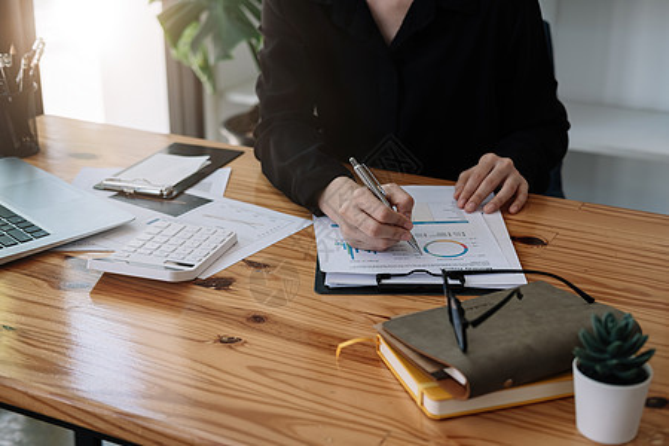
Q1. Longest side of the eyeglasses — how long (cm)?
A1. A ruler laid along the eyeglasses would read about 19.0 cm.

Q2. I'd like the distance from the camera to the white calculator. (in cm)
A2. The distance between the lens and the white calculator is 133.3 cm.

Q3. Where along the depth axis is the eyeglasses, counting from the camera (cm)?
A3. Measured from the camera, the eyeglasses is 109.0 cm away.

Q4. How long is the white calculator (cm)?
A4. The overall length of the white calculator works out to 17.0 cm.

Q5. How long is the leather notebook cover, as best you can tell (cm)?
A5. The true length of the leather notebook cover, not its pixel size, is 21.8 cm.

